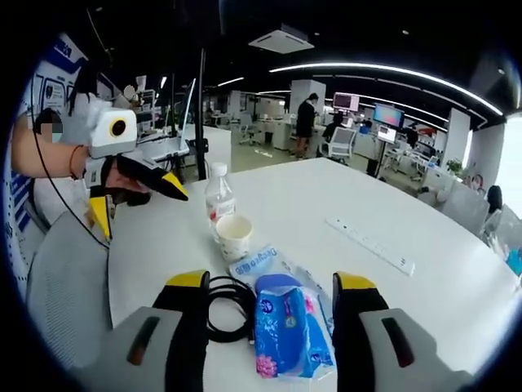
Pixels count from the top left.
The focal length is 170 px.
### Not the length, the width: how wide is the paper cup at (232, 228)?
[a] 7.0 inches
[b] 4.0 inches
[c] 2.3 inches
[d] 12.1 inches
c

